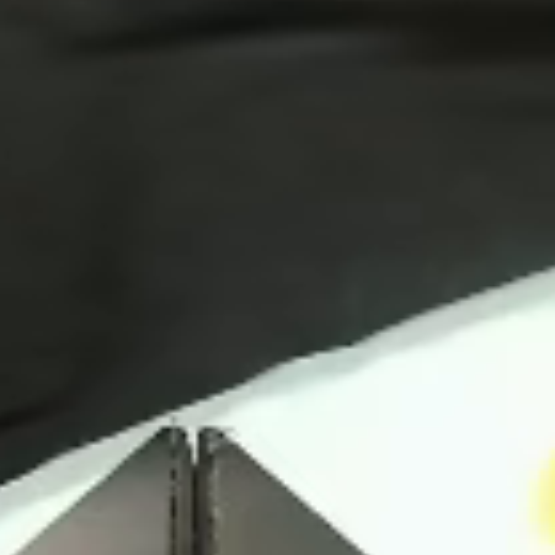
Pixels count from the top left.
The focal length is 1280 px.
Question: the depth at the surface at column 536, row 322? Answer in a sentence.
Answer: The depth of the surface at column 536, row 322 is 44.8 centimeters.

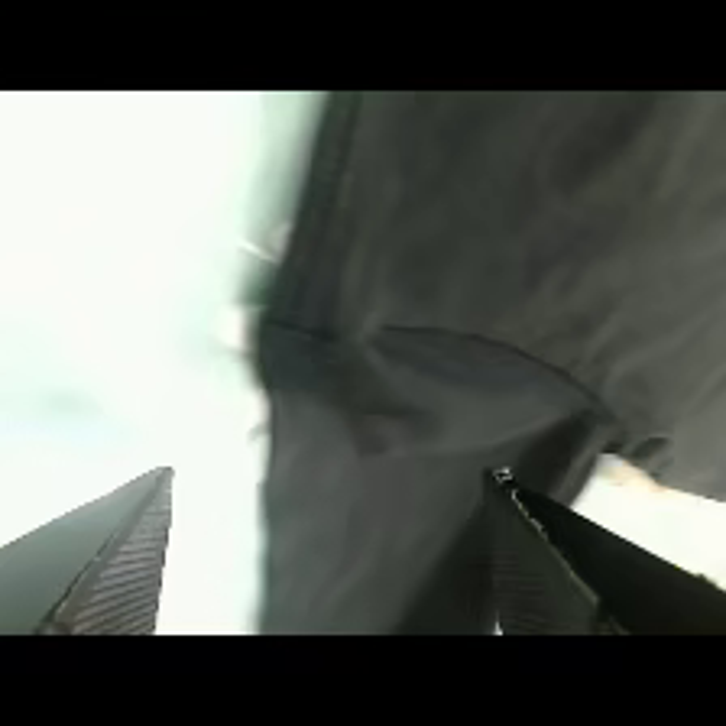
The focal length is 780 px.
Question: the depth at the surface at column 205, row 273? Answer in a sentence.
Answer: The depth of the surface at column 205, row 273 is 17.4 centimeters.

